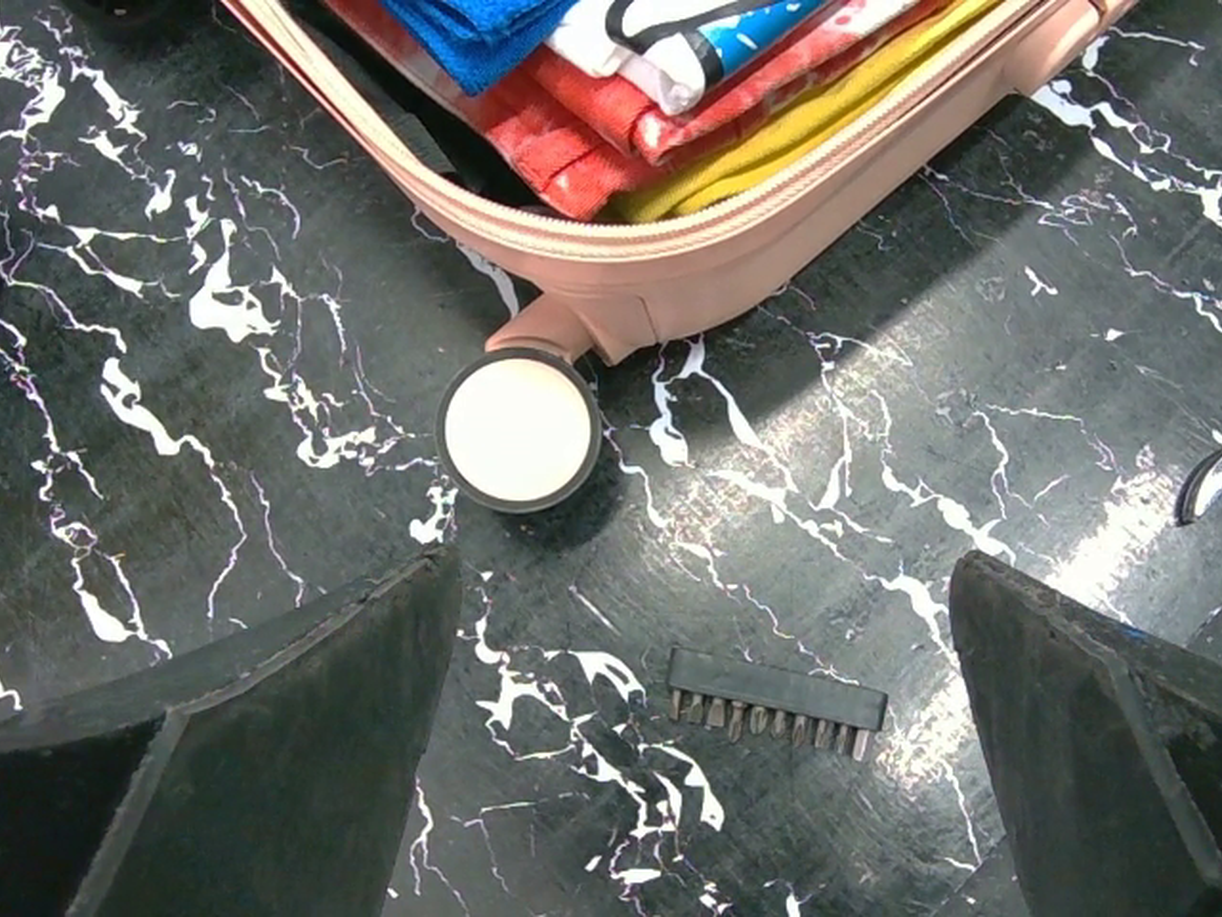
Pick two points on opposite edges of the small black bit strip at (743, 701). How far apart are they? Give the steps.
Real span ~ 7.6 cm
Endpoints: (668, 686), (881, 729)
Apparent span = sqrt((881 - 668)**2 + (729 - 686)**2) = 217 px
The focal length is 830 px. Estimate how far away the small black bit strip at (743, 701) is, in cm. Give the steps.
Distance from the camera = focal length * real span / apparent span = 830 * 7.6 / 217 = 29.1 cm
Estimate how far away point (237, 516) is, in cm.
31.8
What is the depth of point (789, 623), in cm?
30.2
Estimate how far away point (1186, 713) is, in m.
0.08
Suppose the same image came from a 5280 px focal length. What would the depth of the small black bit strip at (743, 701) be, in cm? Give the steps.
Distance from the camera = focal length * real span / apparent span = 5280 * 7.6 / 217 = 184.9 cm
